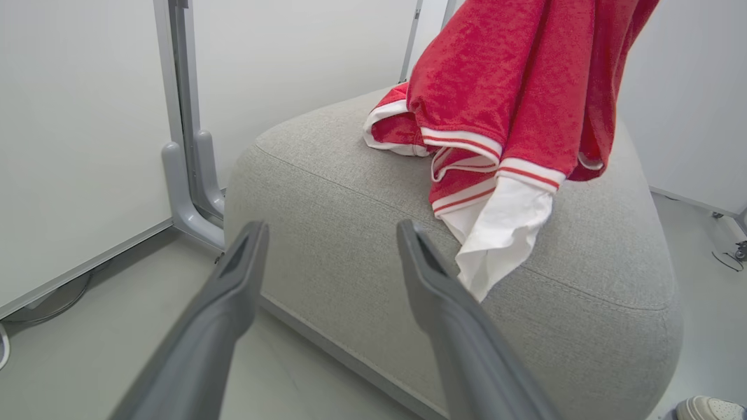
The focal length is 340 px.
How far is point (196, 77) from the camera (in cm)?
64.0
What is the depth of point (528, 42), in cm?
26.7
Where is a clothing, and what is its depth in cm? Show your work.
Location: (498, 84)
Edge pixels: (446, 25), (608, 158)
Size in the image = sqrt((608 - 446)**2 + (158 - 25)**2) = 210 px
True size ~ 18.3 cm
Distance from the camera = focal length * true size / size in the image = 340 * 18.3 / 210 = 29.6 cm
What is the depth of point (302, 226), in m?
0.415
